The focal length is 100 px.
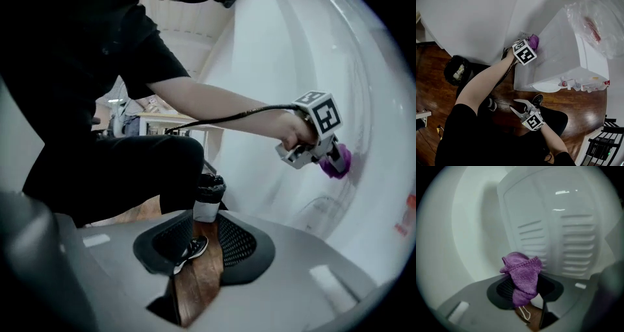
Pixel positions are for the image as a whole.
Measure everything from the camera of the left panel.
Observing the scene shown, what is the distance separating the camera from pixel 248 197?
1.640 feet

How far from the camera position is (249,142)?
48.9 centimetres

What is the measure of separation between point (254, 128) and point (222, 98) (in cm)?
8.8

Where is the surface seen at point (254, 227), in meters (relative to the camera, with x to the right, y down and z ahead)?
(0.039, 0.051, 0.066)

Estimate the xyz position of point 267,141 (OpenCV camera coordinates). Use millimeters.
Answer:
(266, -101, 376)

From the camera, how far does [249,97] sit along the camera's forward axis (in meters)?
0.46

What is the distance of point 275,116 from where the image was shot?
6.28 inches

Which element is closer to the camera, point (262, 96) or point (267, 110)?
point (267, 110)

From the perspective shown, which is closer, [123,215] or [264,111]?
[264,111]

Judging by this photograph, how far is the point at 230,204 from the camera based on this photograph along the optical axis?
666 millimetres

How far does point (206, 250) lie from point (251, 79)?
100.7cm

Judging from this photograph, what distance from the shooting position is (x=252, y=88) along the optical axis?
0.43 metres

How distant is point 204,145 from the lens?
2.04 m

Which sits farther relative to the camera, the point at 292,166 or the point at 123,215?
the point at 123,215

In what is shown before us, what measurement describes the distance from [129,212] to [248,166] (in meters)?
0.92

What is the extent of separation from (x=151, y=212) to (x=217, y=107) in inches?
32.62

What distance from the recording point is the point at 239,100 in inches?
6.59
